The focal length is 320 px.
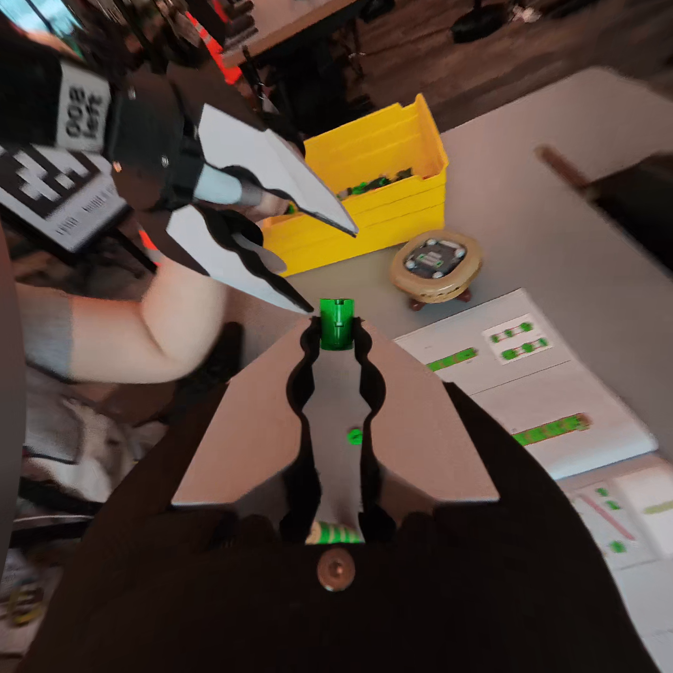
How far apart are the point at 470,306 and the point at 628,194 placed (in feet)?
0.703

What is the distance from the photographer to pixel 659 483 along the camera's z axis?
0.230 meters

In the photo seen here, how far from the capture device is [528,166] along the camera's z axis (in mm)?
475

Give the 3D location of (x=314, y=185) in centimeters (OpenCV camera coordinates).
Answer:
(-1.0, -7.1, 15.5)

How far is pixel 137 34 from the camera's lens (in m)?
3.025

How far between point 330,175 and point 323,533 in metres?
0.563

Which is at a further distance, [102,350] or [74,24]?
[74,24]

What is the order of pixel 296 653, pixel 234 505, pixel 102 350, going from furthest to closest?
pixel 102 350 > pixel 234 505 > pixel 296 653

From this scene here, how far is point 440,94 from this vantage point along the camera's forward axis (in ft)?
7.181

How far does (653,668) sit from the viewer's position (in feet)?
0.135

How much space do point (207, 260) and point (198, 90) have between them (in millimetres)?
84

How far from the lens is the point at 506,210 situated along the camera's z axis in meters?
0.442

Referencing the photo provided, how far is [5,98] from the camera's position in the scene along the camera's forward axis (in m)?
0.141

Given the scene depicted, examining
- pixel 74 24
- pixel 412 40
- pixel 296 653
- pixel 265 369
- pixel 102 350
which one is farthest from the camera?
pixel 74 24

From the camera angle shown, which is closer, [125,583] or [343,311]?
[125,583]

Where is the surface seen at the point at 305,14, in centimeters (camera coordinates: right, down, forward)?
(-10.9, -116.1, 120.2)

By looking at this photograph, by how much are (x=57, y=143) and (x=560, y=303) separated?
16.79 inches

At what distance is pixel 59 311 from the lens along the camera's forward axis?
0.349m

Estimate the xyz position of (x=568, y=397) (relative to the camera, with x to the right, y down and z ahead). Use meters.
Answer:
(0.211, 0.057, 0.283)

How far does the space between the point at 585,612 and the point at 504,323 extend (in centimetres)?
34.3

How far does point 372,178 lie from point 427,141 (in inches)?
5.36

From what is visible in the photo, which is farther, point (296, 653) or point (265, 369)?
point (265, 369)

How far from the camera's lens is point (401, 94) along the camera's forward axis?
238.6 cm
